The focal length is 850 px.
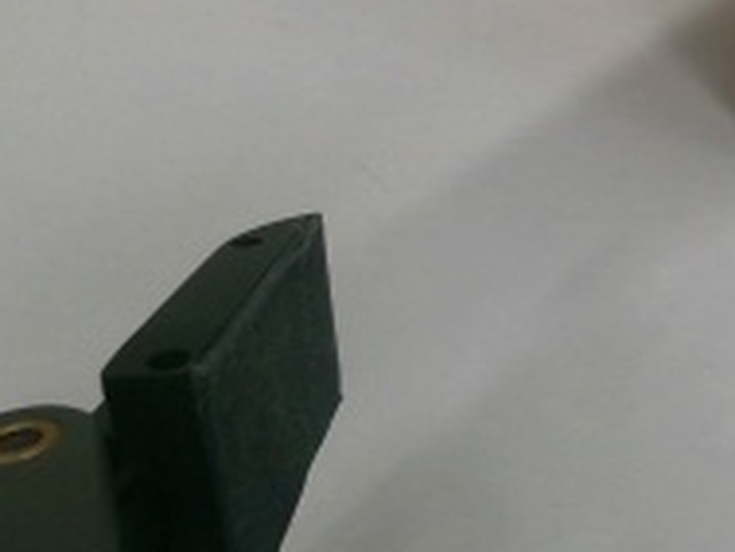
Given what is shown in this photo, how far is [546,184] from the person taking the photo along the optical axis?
17.5 cm

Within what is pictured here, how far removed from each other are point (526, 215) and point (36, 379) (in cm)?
9.3

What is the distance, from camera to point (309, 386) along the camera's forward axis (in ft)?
0.328

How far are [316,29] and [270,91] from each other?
0.072 ft

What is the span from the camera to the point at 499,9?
0.205 m

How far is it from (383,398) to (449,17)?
0.101 meters

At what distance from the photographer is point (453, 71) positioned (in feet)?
0.635

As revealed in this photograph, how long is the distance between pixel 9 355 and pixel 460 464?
7.8 centimetres

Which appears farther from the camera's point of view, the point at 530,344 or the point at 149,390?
the point at 530,344

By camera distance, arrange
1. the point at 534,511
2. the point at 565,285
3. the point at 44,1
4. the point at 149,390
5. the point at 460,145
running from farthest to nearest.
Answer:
the point at 44,1 → the point at 460,145 → the point at 565,285 → the point at 534,511 → the point at 149,390

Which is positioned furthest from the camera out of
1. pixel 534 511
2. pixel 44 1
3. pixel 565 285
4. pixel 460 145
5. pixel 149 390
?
pixel 44 1

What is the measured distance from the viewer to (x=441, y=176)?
0.177 m

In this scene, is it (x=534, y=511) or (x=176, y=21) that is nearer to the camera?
(x=534, y=511)

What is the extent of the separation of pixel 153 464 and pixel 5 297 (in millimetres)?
96

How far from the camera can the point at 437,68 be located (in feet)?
0.637

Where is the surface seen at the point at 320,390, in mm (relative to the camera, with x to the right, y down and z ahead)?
(-5, 14, 104)

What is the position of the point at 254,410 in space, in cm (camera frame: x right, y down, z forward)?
(-1.0, 1.3, 8.4)

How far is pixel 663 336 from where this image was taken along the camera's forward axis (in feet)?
0.507

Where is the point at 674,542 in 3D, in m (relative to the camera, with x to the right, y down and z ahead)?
(0.051, 0.045, 0.133)

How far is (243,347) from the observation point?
8.2cm

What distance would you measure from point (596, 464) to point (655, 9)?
4.90 inches

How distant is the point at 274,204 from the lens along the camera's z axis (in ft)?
0.568

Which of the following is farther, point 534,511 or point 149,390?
point 534,511
